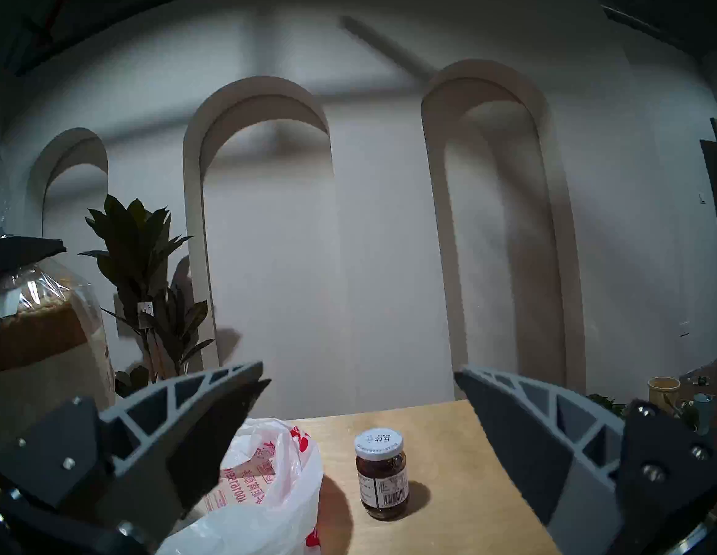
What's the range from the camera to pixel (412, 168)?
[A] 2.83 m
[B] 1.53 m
B
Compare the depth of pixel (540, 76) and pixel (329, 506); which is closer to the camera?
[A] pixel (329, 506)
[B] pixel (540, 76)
A
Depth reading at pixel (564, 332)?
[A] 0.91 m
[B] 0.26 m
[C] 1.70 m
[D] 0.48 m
C
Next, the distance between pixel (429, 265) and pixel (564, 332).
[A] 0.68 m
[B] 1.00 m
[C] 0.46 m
B
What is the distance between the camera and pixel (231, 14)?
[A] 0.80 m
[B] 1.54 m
B
